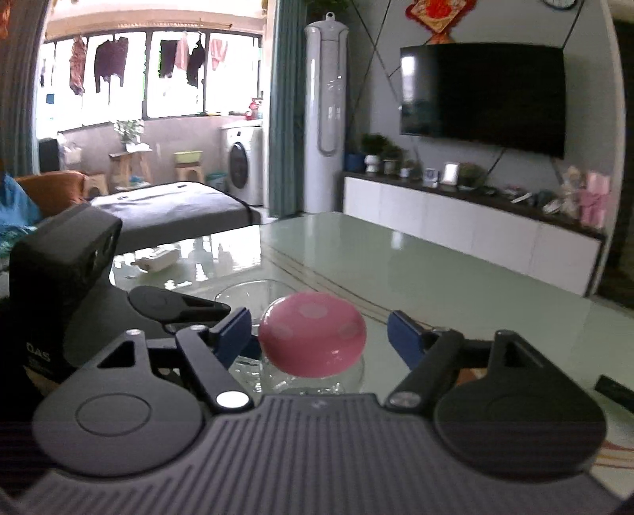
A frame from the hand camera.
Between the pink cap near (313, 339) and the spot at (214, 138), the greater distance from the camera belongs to the spot at (214, 138).
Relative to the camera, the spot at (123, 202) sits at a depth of 1.23 meters.
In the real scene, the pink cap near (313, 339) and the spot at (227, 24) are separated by 3.89 meters, point to point.
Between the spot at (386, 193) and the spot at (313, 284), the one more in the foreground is the spot at (313, 284).
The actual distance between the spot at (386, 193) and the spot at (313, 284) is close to 1.68 meters.
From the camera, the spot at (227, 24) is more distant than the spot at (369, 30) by 0.56 meters.
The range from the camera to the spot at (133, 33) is 2.06 meters.
